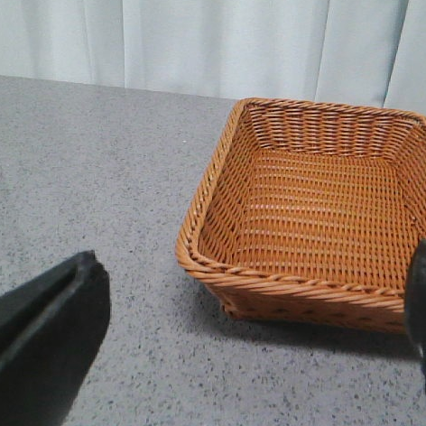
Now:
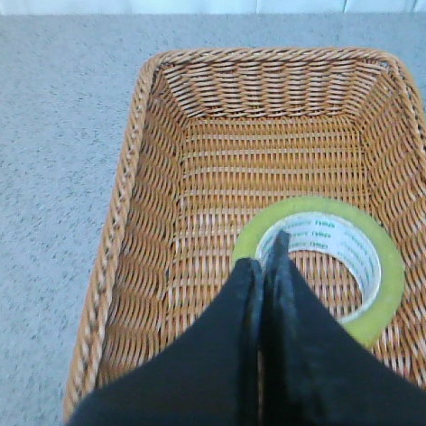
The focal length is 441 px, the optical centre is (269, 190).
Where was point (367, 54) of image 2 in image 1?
[403, 112]
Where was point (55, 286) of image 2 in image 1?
[150, 226]
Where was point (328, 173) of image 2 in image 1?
[370, 188]
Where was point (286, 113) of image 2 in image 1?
[337, 152]
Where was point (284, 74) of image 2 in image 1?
[338, 122]
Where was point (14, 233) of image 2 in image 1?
[122, 195]
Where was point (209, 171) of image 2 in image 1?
[276, 175]
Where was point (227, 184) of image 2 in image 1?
[290, 184]
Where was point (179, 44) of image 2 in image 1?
hidden
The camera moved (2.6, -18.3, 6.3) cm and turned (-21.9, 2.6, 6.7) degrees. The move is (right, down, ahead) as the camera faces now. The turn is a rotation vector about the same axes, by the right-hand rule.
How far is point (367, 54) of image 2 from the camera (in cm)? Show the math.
In image 1: (403, 112)
Lens distortion: small
Corrected for the turn = (403, 112) rotated by (21.9, -2.6, -6.7) degrees = (379, -100)
Disparity in y = -100 − 54 = -154 px
Pixels from centre = -100 − 190 = -290 px
Depth = (focal length × move down − pixels from centre × move ahead) / disparity = (441 × (-18.3) − (-290) × 6.3) / (-154) = (-8070.3 − (-1827)) / (-154) = -6243.3 / (-154) = 40.5 cm
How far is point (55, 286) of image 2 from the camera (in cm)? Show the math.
In image 1: (150, 226)
Lens distortion: small
Corrected for the turn = (150, 226) rotated by (21.9, -2.6, -6.7) degrees = (118, 69)
Disparity in y = 69 − 286 = -217 px
Pixels from centre = 69 − 190 = -121 px
Depth = (focal length × move down − pixels from centre × move ahead) / disparity = (441 × (-18.3) − (-121) × 6.3) / (-217) = (-8070.3 − (-762.3)) / (-217) = -7308 / (-217) = 33.7 cm
